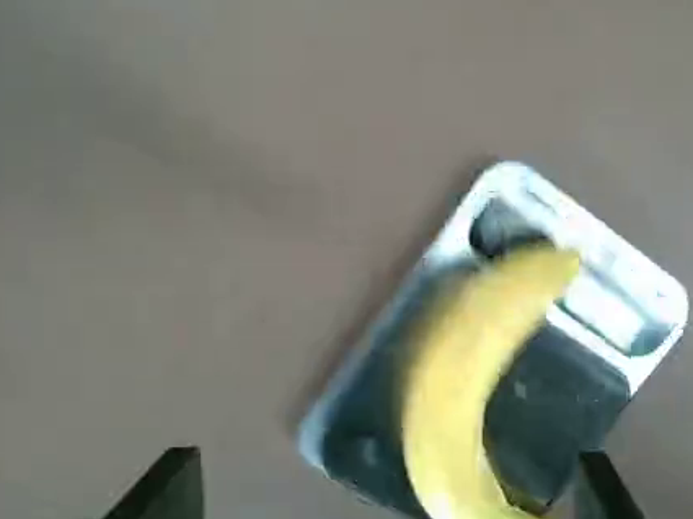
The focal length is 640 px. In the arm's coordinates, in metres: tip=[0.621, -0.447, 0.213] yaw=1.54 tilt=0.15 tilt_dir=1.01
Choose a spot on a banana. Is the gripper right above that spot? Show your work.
Banana: pixel (485, 319)
Spot straight below the gripper: (370, 273)
Offset right in the picture ~ 0.059 m
Offset up in the picture ~ -0.017 m
Picture right, in the arm's axes = (cos(yaw), sin(yaw)) = (cos(1.54), sin(1.54)) = (0.031, 1.000)
Picture up, in the arm's axes = (-sin(yaw), cos(yaw)) = (-1.000, 0.031)
Move = offset right * picture right + offset up * picture up = 0.059 * (0.031, 1.000) + (-0.017) * (-1.000, 0.031) = (0.019, 0.058) m
Target = tip + move = (0.621, -0.447) + (0.019, 0.058) = (0.640, -0.389) m
Length of the move = sqrt(0.019**2 + 0.058**2) = 0.061 m
Lined up (within 0.02 m)? 0.061 >= 0.02, so no
